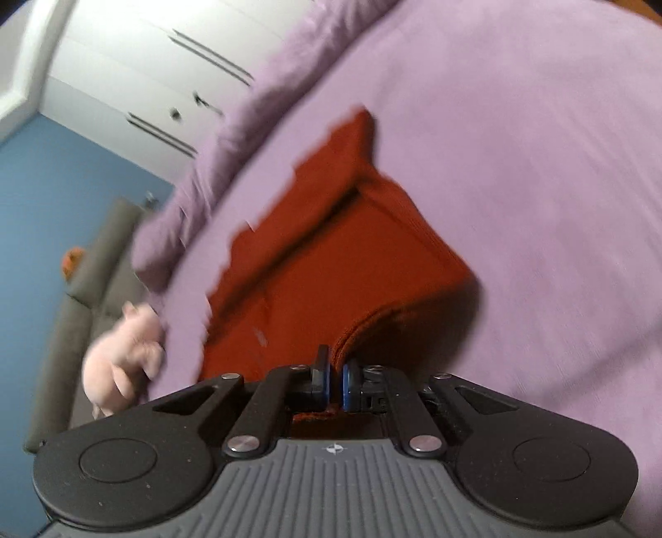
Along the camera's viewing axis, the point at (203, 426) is 0.06 metres out.
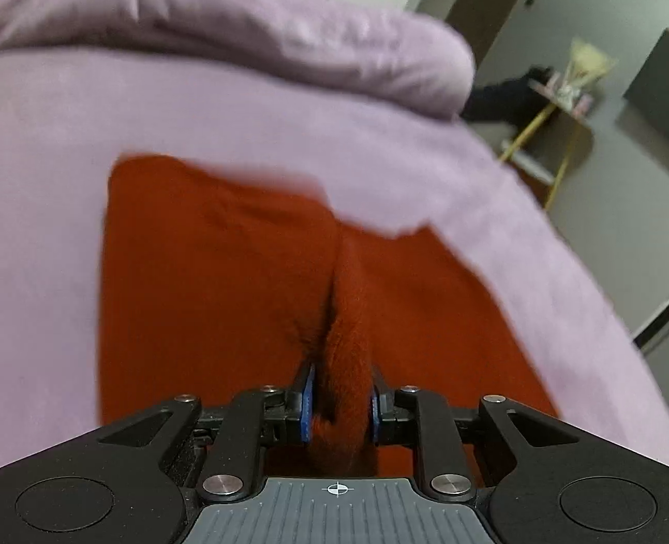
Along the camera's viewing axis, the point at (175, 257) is 0.22 metres out.
